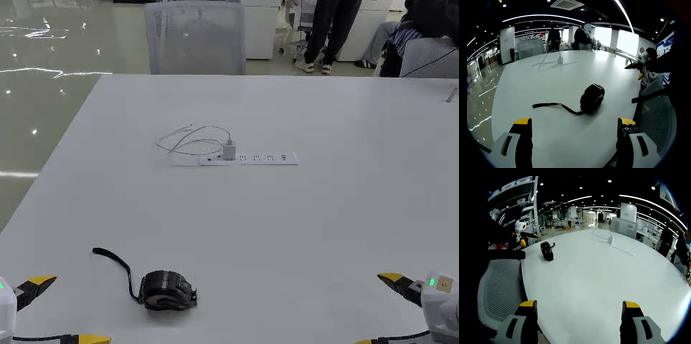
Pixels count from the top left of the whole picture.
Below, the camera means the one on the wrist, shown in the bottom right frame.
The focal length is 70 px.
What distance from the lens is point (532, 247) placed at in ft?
1.767

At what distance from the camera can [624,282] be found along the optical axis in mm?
240

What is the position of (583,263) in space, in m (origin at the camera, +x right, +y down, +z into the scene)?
(0.016, -0.009, 0.335)

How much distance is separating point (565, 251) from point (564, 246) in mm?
67

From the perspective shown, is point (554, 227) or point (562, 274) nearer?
point (562, 274)

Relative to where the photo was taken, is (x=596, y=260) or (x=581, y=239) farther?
(x=581, y=239)

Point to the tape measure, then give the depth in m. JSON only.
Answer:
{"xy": [546, 251], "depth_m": 0.346}

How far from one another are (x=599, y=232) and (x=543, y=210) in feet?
19.267

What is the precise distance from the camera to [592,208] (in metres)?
4.641

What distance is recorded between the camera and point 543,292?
0.215 metres

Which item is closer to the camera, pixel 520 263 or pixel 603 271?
pixel 603 271

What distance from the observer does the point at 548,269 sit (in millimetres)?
307

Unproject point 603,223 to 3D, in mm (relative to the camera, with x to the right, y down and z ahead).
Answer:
(1724, -2978, 4567)

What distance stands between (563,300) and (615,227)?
1269mm

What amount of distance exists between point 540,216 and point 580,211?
313.6 centimetres

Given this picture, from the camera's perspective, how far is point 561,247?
1.558 feet

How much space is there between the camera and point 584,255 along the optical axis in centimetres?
38.7
